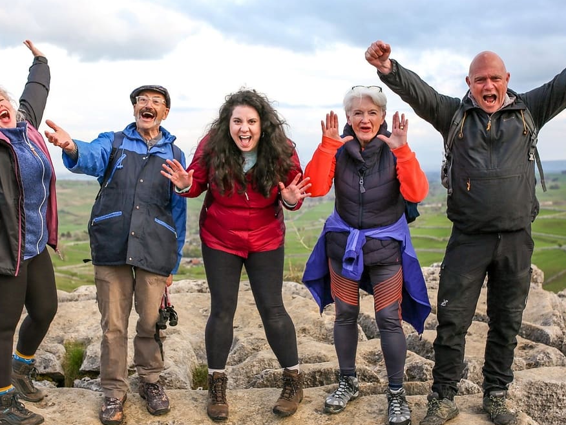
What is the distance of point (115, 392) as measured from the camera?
6.88 metres

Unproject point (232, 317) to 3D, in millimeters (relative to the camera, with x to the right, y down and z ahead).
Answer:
(-618, 1288, 6650)

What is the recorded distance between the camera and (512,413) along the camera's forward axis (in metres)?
6.37

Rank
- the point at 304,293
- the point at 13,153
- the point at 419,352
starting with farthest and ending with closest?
the point at 304,293, the point at 419,352, the point at 13,153

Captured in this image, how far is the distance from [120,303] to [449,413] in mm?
4216

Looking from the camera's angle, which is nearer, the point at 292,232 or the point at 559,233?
the point at 292,232

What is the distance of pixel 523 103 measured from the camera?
6.58m

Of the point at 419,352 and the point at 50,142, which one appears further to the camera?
the point at 419,352

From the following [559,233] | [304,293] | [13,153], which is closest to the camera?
[13,153]

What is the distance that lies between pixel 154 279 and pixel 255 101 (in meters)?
2.57

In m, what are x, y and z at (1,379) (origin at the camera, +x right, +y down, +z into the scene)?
(-3.42, 2.03, 6.42)

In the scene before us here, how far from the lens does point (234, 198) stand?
6.56 metres

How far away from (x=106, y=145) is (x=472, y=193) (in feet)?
14.6

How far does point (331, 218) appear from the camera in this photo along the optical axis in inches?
273

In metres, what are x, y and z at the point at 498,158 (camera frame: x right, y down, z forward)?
(2.47, -0.62, 6.39)

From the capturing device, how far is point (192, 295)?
1387 cm

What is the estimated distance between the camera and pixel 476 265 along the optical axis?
659 centimetres

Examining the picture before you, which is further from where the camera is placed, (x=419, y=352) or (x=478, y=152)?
(x=419, y=352)

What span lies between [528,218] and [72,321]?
30.5ft

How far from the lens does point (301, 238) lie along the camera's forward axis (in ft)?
53.2

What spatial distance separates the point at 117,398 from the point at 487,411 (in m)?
4.59

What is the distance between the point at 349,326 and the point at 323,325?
14.0 feet

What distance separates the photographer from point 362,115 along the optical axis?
654 cm
